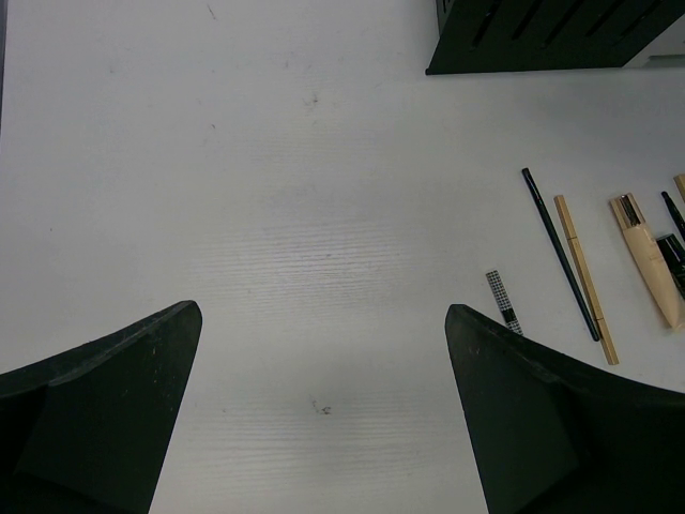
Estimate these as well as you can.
Would lining up on the thin black pencil near <527, 171> mean heading right?
A) Yes B) No
A) Yes
Ignoring left-right and up-down, how far ahead of the fingers along the tool axis is the thin black pencil near <527, 171>?
A) 5 inches B) 9 inches
B) 9 inches
